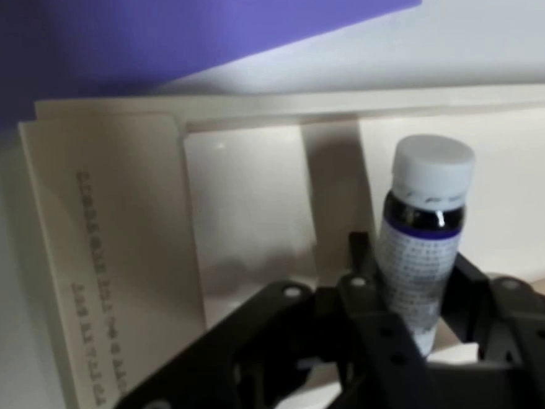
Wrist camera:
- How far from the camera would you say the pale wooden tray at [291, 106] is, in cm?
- 13.0 cm
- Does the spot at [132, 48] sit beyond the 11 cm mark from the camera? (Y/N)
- Y
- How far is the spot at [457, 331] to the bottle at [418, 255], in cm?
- 3.1 cm
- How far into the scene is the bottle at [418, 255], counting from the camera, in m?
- 0.126 m
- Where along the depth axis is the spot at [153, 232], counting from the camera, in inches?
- 4.7 in
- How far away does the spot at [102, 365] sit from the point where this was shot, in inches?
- 4.8 in
